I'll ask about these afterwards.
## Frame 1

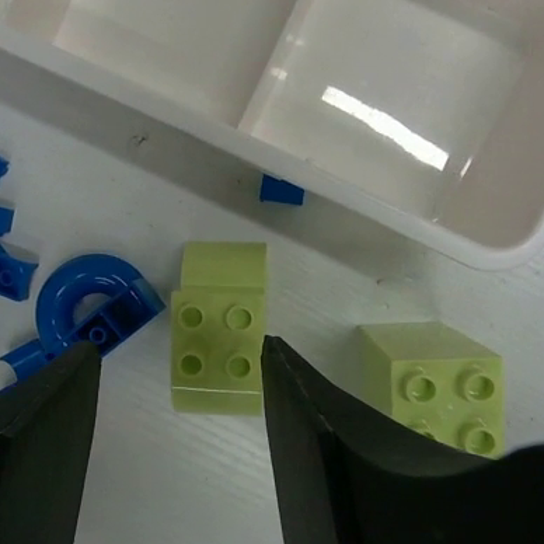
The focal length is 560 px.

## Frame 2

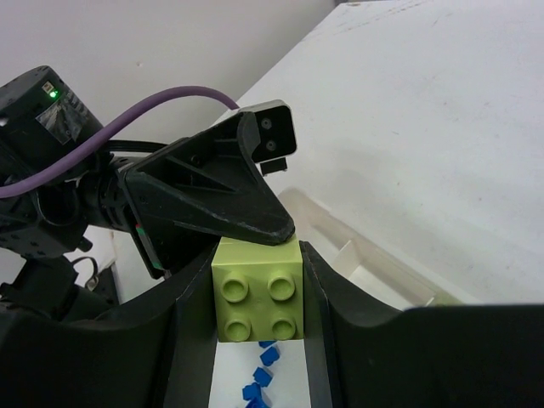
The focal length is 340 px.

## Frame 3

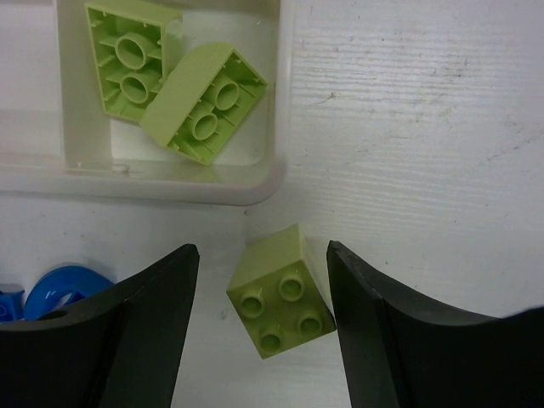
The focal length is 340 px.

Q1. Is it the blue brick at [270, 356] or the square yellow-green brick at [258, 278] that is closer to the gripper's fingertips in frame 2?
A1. square yellow-green brick

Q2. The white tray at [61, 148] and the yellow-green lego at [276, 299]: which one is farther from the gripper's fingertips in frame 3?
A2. white tray

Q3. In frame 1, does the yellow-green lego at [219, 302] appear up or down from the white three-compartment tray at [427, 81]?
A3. down

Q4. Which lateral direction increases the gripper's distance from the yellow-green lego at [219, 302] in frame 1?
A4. left

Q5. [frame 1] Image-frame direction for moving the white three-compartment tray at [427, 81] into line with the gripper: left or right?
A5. left

